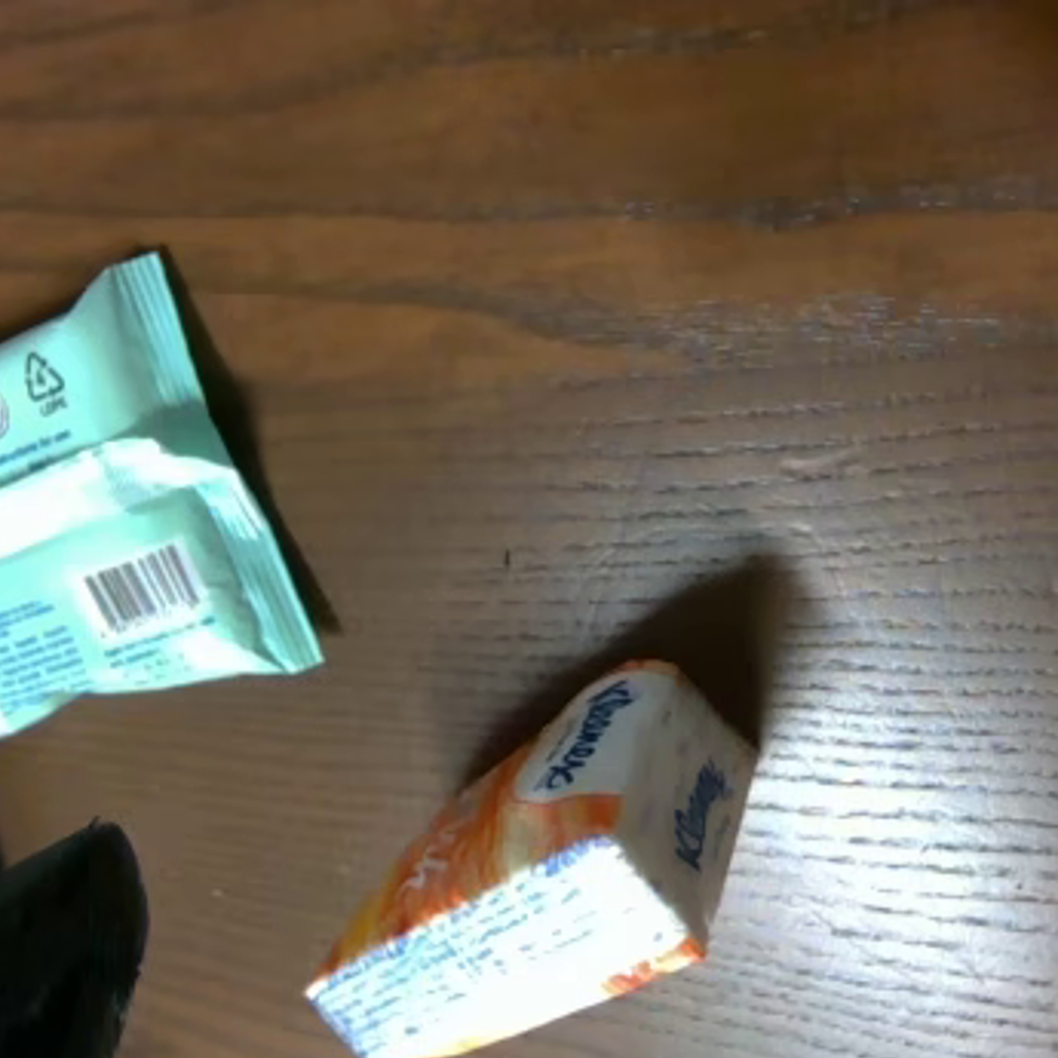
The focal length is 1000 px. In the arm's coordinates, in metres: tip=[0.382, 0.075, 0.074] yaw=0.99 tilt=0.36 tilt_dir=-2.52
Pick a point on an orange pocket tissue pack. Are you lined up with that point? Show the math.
Orange pocket tissue pack: pixel (547, 900)
Going straight down, the gripper lands at: (784, 612)
Gap right in the image ≈ -0.023 m
Gap up in the image ≈ -0.028 m
Image right, in the arm's axes = (cos(yaw), sin(yaw)) = (cos(0.99), sin(0.99)) = (0.549, 0.836)
Image up, in the arm's axes = (-sin(yaw), cos(yaw)) = (-0.836, 0.549)
Move = gap right * image right + gap up * image up = -0.023 * (0.549, 0.836) + (-0.028) * (-0.836, 0.549) = (0.011, -0.035) m
Goal = tip + move = (0.382, 0.075) + (0.011, -0.035) = (0.393, 0.040) m
Distance to move = sqrt(0.011^2 + (-0.035)^2) = 0.037 m
Lined up (within 0.02 m)? 0.037 >= 0.02, so no
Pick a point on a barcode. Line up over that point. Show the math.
Barcode: pixel (145, 587)
Going straight down, the gripper lands at: (784, 612)
Gap right in the image ≈ -0.126 m
Gap up in the image ≈ -0.005 m, after correcting for the viewing angle (in raw pixels, the point is above the landing spot)
Image right, in the arm's axes = (cos(yaw), sin(yaw)) = (cos(0.99), sin(0.99)) = (0.549, 0.836)
Image up, in the arm's axes = (-sin(yaw), cos(yaw)) = (-0.836, 0.549)
Move = gap right * image right + gap up * image up = -0.126 * (0.549, 0.836) + (-0.005) * (-0.836, 0.549) = (-0.065, -0.108) m
Goal = tip + move = (0.382, 0.075) + (-0.065, -0.108) = (0.317, -0.033) m
Distance to move = sqrt((-0.065)^2 + (-0.108)^2) = 0.126 m
Lined up before the move (within 0.02 m)? 0.126 >= 0.02, so no
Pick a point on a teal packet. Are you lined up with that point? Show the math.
Teal packet: pixel (29, 541)
Going straight down, the gripper lands at: (784, 612)
Gap right in the image ≈ -0.153 m
Gap up in the image ≈ 0.003 m
Image right, in the arm's axes = (cos(yaw), sin(yaw)) = (cos(0.99), sin(0.99)) = (0.549, 0.836)
Image up, in the arm's axes = (-sin(yaw), cos(yaw)) = (-0.836, 0.549)
Move = gap right * image right + gap up * image up = -0.153 * (0.549, 0.836) + 0.003 * (-0.836, 0.549) = (-0.087, -0.126) m
Goal = tip + move = (0.382, 0.075) + (-0.087, -0.126) = (0.295, -0.051) m
Distance to move = sqrt((-0.087)^2 + (-0.126)^2) = 0.153 m
Lined up (within 0.02 m)? 0.153 >= 0.02, so no
